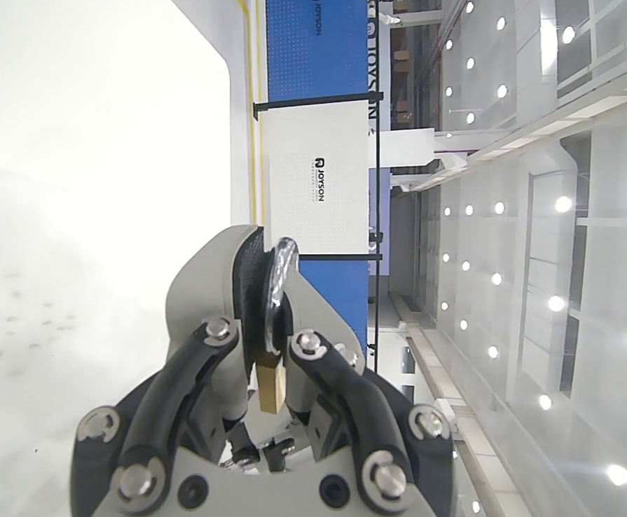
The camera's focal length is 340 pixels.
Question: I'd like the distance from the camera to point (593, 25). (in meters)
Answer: 4.60

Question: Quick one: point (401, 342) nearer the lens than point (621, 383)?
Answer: no

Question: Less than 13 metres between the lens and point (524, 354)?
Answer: yes

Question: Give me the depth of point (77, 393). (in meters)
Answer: 0.27

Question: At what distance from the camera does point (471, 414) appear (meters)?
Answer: 7.43

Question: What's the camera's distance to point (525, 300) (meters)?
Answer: 6.72

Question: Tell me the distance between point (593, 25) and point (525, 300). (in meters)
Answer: 4.50

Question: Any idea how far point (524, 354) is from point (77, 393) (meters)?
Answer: 7.79

